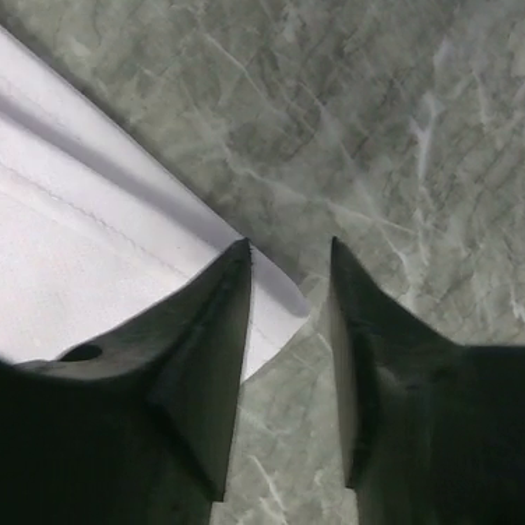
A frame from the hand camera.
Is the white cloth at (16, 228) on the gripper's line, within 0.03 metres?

Nope.

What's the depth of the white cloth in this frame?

0.149 metres.

